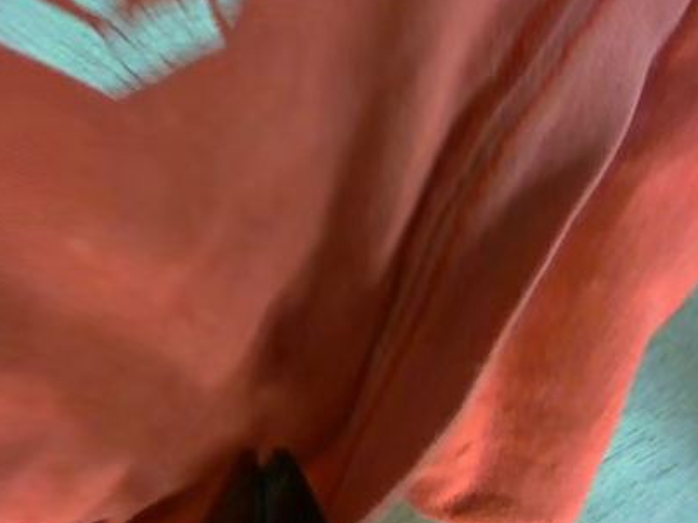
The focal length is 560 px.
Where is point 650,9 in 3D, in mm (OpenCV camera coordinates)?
(66, -56, 136)

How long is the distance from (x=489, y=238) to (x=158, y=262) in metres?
0.075

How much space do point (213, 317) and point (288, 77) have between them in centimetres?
5.3

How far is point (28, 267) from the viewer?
10.4 cm

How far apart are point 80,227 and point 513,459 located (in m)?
0.121

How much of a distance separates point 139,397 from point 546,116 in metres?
0.110

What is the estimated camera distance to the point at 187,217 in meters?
0.114

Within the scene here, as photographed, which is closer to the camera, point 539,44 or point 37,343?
point 37,343

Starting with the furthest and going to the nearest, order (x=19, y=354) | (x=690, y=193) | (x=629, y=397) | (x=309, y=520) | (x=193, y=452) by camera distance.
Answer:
(x=629, y=397) > (x=690, y=193) > (x=193, y=452) > (x=19, y=354) > (x=309, y=520)

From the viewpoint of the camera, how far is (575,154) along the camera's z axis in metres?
0.137

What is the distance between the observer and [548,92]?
0.131 metres

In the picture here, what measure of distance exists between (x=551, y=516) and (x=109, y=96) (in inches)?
5.94

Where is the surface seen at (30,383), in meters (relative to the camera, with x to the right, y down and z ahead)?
(-0.066, 0.025, 0.108)

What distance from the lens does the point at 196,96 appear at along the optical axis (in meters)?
0.108

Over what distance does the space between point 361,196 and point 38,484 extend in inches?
3.76

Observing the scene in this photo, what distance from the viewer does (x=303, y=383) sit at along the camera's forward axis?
0.132 meters

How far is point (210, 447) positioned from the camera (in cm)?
12.8

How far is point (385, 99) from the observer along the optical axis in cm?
12.1

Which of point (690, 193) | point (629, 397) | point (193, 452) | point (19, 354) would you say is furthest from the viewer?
point (629, 397)

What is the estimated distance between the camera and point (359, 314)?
133mm

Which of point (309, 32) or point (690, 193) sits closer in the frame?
point (309, 32)

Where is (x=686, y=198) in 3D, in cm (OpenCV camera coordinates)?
(8.1, -1.5, 14.9)
